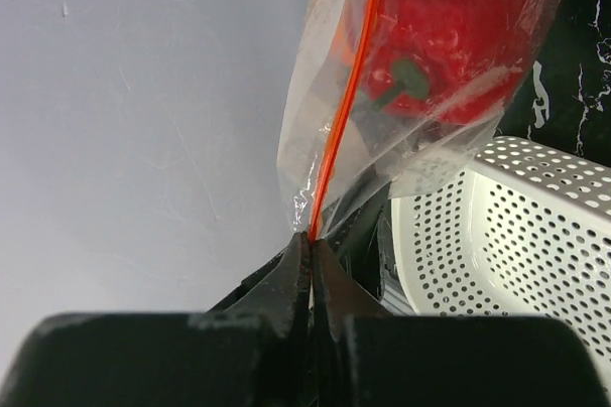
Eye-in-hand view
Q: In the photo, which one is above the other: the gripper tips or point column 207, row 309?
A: the gripper tips
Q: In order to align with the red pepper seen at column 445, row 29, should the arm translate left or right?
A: right
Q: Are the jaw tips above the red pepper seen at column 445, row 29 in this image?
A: no
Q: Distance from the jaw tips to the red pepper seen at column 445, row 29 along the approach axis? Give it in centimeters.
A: 7.0 cm
